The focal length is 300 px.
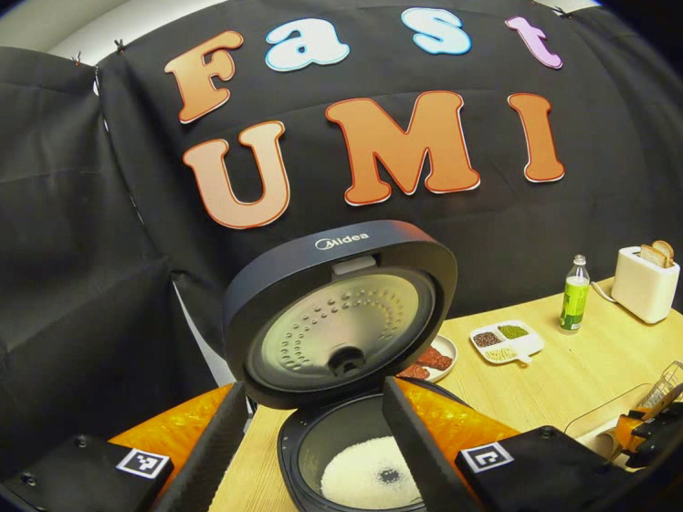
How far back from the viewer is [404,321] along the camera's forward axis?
320mm

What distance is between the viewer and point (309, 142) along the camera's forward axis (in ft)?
2.283

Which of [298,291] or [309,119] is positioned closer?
[298,291]

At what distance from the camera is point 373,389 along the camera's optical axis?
1.177 ft

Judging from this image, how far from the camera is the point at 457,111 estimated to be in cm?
63.9

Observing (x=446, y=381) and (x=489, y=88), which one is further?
(x=489, y=88)

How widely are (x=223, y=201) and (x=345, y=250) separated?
68.7cm

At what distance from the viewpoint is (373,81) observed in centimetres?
63.2

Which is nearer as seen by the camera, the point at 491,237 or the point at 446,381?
the point at 446,381

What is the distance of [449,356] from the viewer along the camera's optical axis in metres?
0.607

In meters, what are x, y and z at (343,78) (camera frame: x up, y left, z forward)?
(0.527, -0.022, 0.635)

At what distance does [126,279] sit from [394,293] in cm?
75.9

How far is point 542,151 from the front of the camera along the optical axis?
0.637m

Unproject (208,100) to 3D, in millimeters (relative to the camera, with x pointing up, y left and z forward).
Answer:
(530, 376, 684)

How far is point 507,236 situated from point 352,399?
66.7 cm

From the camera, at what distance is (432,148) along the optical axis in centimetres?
67.8

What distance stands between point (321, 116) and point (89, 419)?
1.026 meters

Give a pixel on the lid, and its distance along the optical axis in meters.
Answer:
[341, 318], 0.272 meters
